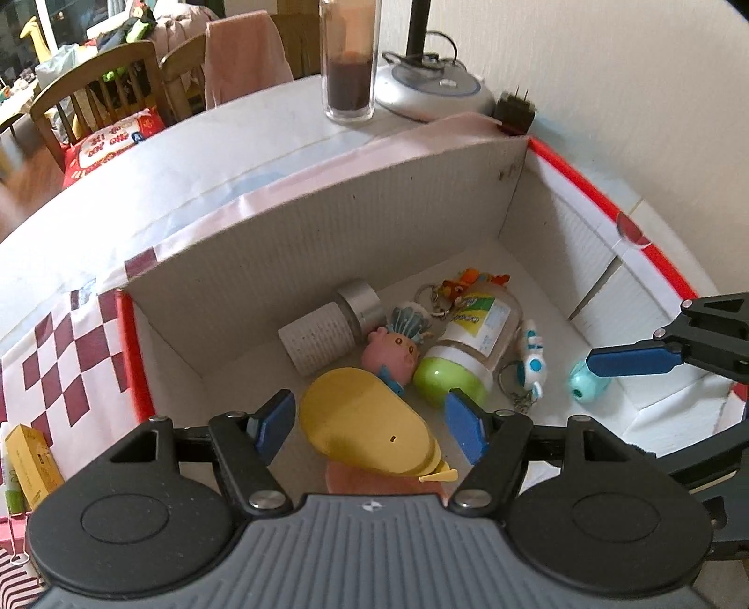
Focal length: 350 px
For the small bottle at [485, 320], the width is 38 millimeters.
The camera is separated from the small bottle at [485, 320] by 201 millimeters.
